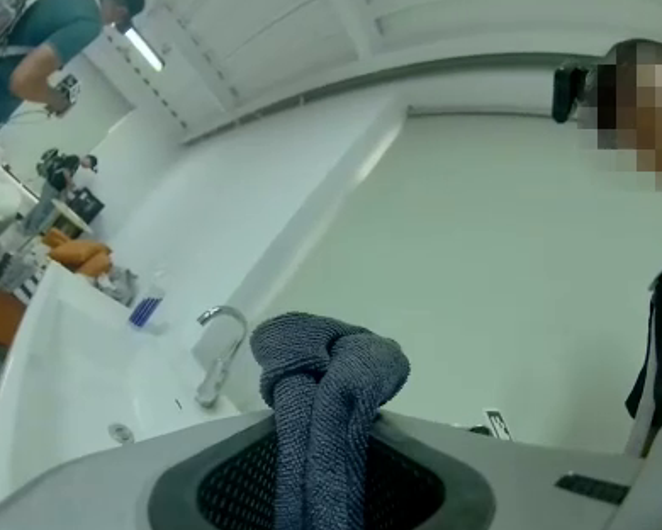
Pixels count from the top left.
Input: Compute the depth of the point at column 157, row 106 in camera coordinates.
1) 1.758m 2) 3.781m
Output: 2)
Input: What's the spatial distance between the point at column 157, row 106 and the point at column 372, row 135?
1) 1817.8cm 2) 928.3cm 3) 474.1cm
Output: 3)
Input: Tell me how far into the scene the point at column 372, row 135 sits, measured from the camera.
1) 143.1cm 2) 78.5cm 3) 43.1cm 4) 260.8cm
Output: 1)
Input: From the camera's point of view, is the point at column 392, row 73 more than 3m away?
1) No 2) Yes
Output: 1)
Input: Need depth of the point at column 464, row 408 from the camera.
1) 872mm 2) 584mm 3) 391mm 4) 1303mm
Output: 2)
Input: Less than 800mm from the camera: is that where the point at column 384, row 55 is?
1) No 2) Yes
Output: 1)
